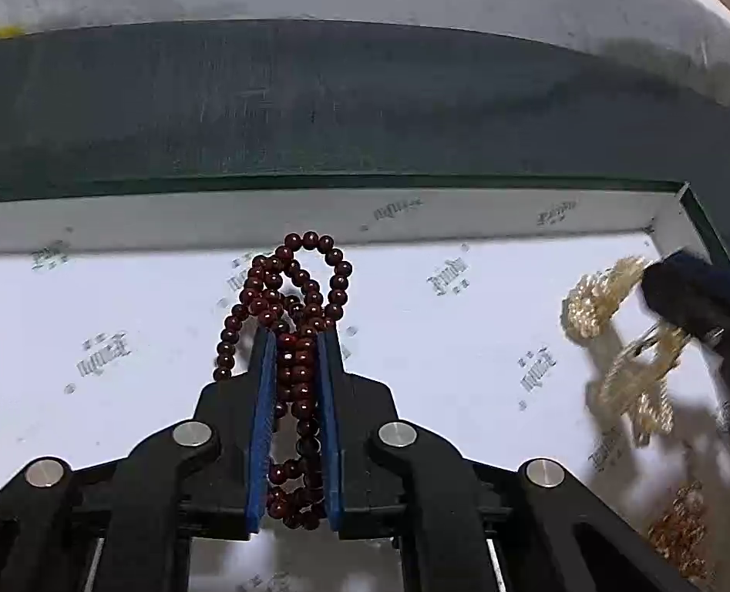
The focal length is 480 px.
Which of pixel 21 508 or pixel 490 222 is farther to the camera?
pixel 490 222

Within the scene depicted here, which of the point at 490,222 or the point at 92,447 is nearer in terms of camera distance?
the point at 92,447

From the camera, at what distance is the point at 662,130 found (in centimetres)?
30.1

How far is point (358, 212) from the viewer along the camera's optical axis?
0.162 metres

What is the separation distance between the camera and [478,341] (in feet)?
0.546

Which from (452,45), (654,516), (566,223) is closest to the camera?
(654,516)

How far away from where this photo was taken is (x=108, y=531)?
5.2 centimetres

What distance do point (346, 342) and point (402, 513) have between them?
0.091 metres

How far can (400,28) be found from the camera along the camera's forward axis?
288mm

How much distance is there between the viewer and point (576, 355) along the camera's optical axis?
0.562ft

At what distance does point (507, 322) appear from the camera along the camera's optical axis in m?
0.173

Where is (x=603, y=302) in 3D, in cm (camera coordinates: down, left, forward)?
(0.6, -9.6, 17.4)

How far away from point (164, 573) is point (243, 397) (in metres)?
0.045

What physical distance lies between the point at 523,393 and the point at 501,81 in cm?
21.1

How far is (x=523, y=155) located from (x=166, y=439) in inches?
9.10

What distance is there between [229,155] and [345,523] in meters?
0.178

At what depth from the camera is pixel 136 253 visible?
0.155m

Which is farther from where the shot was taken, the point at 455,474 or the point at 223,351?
the point at 223,351

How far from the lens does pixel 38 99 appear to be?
7.91 inches

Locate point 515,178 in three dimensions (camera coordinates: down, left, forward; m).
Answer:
(-0.042, -0.057, 0.168)

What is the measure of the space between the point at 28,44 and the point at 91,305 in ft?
0.756

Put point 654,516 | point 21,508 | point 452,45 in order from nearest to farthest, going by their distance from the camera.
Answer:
point 21,508, point 654,516, point 452,45

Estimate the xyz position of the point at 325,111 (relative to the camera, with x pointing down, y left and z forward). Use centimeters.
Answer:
(-9.5, 1.9, 23.1)
